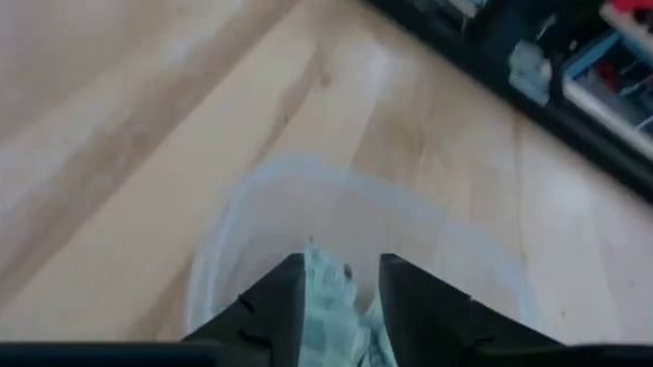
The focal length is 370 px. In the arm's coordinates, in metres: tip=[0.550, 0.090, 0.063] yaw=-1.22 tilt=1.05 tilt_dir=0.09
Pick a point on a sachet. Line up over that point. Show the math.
Sachet: pixel (336, 328)
Going straight down, the gripper lands at: (270, 326)
Error right in the picture ≈ 0.028 m
Error up in the picture ≈ 0.001 m
Picture right, in the arm's axes = (cos(yaw), sin(yaw)) = (cos(-1.22), sin(-1.22)) = (0.344, -0.939)
Picture up, in the arm's axes = (-sin(yaw), cos(yaw)) = (0.939, 0.344)
Move = error right × picture right + error up × picture up = 0.028 × (0.344, -0.939) + 0.001 × (0.939, 0.344) = (0.011, -0.026) m
Target = tip + move = (0.550, 0.090) + (0.011, -0.026) = (0.561, 0.064) m
Length of the move = √(0.011² + (-0.026)²) = 0.028 m
Lined up before moving (within 0.02 m)? 0.028 ≥ 0.02, so no
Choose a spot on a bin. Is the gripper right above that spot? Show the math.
Bin: pixel (280, 215)
Going straight down, the gripper lands at: (270, 326)
Error right in the picture ≈ 0.001 m
Error up in the picture ≈ 0.056 m
Picture right, in the arm's axes = (cos(yaw), sin(yaw)) = (cos(-1.22), sin(-1.22)) = (0.344, -0.939)
Picture up, in the arm's axes = (-sin(yaw), cos(yaw)) = (0.939, 0.344)
Move = error right × picture right + error up × picture up = 0.001 × (0.344, -0.939) + 0.056 × (0.939, 0.344) = (0.053, 0.018) m
Target = tip + move = (0.550, 0.090) + (0.053, 0.018) = (0.603, 0.108) m
Length of the move = √(0.053² + 0.018²) = 0.056 m
Lined up (within 0.02 m)? 0.056 ≥ 0.02, so no
